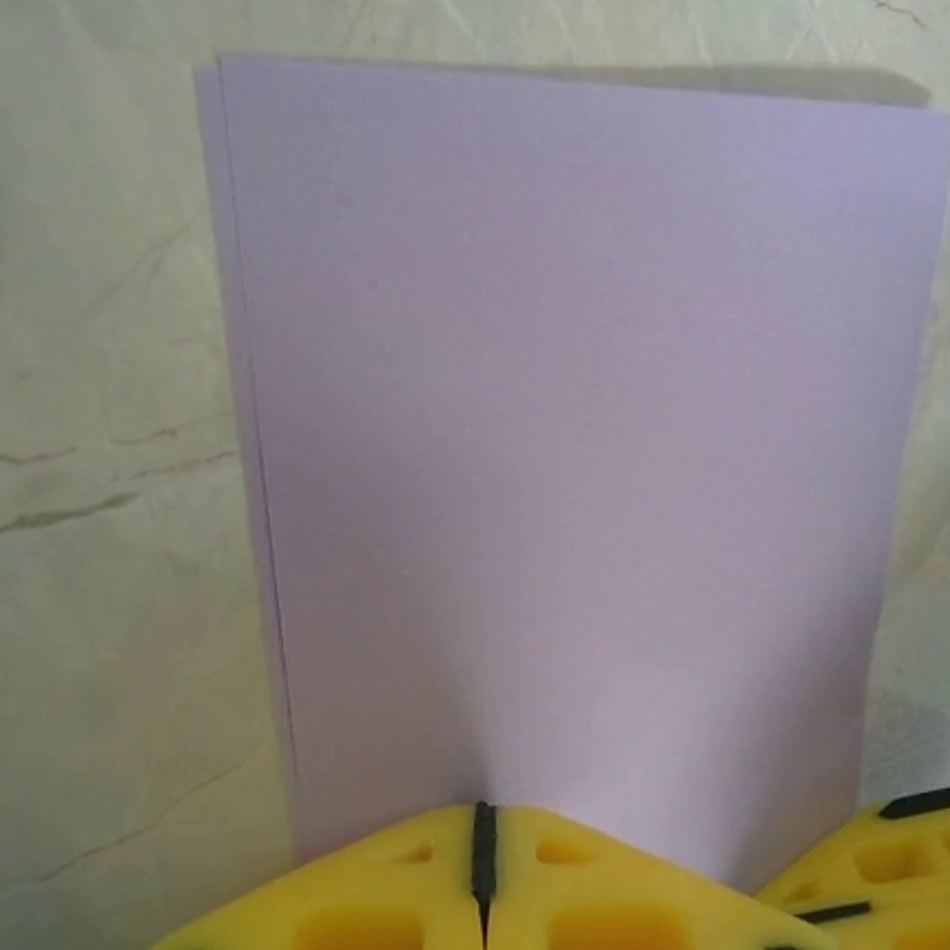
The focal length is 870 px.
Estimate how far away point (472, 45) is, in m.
0.060
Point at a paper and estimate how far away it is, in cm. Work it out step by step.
Location: (579, 342)
Edge pixels: (527, 802), (579, 84)
Size in the image = √((579 - 527)² + (802 - 84)²) = 720 px
Actual size ≈ 6.3 cm
Depth = focal length × actual size / size in the image = 870 × 6.3 / 720 = 7.6 cm
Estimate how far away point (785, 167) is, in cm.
8.2
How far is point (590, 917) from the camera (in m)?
0.070
